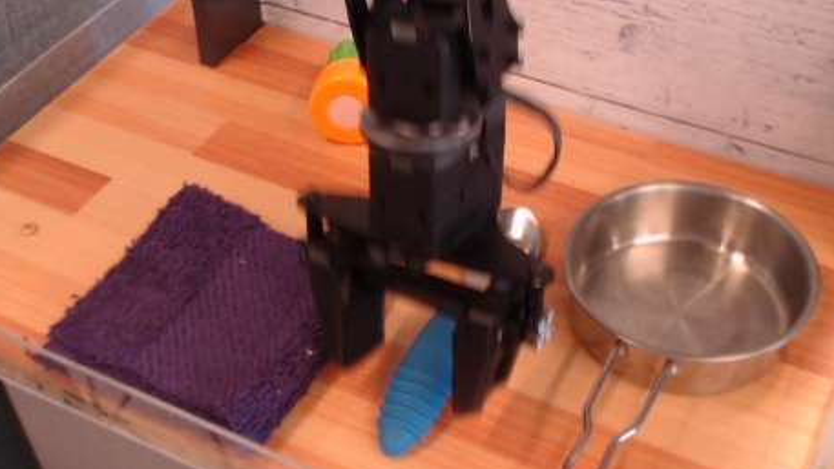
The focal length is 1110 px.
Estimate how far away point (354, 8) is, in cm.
34.6
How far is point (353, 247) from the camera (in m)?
0.41
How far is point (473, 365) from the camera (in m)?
0.39
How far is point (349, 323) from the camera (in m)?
0.42
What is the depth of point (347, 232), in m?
0.41
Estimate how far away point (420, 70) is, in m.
0.34
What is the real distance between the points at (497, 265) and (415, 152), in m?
0.05
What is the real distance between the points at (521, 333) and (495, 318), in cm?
1.3
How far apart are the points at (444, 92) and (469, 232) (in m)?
0.06
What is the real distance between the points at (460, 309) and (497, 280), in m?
0.02
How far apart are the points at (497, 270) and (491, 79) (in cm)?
6.3
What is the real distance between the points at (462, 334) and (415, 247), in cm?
3.4
